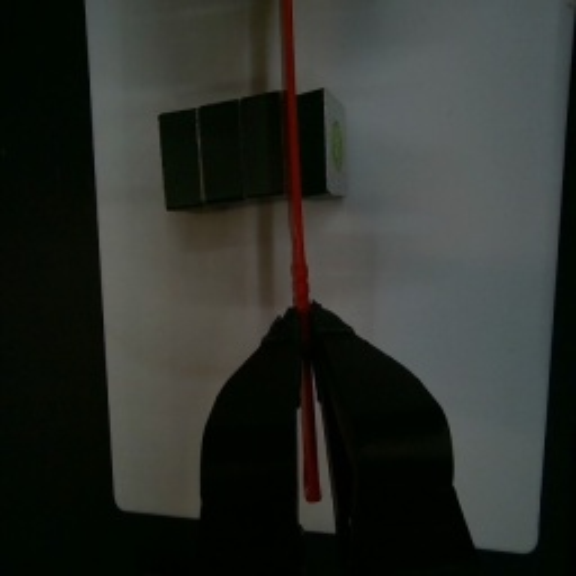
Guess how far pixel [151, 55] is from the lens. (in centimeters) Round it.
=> 21 centimetres.
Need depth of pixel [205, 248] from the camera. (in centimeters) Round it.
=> 22 centimetres.
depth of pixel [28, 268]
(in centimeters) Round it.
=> 23 centimetres.
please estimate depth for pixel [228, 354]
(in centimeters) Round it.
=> 22 centimetres.
